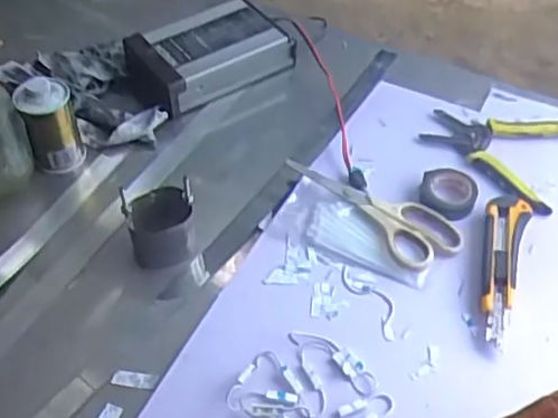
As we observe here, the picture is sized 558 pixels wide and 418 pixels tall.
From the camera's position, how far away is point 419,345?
2.015 ft

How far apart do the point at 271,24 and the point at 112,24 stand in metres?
0.258

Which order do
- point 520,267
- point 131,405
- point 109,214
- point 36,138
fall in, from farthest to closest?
point 109,214, point 36,138, point 520,267, point 131,405

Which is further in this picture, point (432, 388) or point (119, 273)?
point (119, 273)

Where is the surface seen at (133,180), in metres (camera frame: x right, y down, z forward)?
(-0.170, -0.033, 0.824)

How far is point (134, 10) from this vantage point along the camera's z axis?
108.9cm

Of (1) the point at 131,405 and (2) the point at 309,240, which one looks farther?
(2) the point at 309,240

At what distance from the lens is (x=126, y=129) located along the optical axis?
802 mm

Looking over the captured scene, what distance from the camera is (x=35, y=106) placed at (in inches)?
28.61

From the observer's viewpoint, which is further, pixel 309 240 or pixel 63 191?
pixel 63 191

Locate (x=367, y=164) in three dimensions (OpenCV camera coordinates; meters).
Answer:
(0.096, -0.048, 0.771)

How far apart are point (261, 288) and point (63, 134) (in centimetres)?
28.1

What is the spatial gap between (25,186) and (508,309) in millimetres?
506

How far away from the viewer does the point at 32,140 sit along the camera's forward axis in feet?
2.439

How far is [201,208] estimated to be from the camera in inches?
28.32

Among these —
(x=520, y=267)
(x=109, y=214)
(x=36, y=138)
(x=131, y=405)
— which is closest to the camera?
(x=131, y=405)

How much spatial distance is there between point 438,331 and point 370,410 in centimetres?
10.1

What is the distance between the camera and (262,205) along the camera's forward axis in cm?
72.9

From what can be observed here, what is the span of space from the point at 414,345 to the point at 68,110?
1.415 feet

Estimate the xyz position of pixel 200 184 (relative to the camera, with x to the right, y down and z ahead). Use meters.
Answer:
(-0.083, -0.025, 0.747)

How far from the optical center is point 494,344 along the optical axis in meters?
0.610

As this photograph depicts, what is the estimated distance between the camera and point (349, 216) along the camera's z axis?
0.705 metres

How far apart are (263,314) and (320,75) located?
37.8 cm
